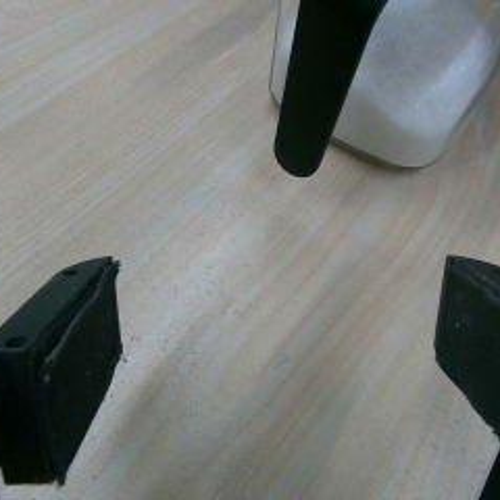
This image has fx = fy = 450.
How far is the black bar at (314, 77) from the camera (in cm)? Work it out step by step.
True span ≈ 1.6 cm
Edge pixels: (289, 67), (346, 91)
Span in the image = √((346 − 289)² + (91 − 67)²) = 62 px
Depth = focal length × true span / span in the image = 450 × 1.6 / 62 = 11.6 cm
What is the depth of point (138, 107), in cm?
17.6
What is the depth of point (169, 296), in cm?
13.6
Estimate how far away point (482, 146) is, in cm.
17.9
